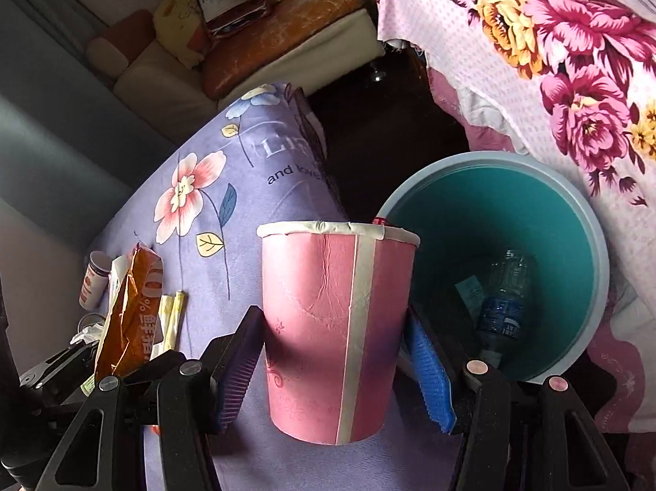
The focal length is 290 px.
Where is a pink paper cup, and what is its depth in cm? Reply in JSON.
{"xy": [335, 282], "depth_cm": 9.6}
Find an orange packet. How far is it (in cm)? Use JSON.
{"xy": [131, 321], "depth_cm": 12.7}
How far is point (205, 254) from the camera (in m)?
0.308
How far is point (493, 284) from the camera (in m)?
0.358
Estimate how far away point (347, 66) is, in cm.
95.5
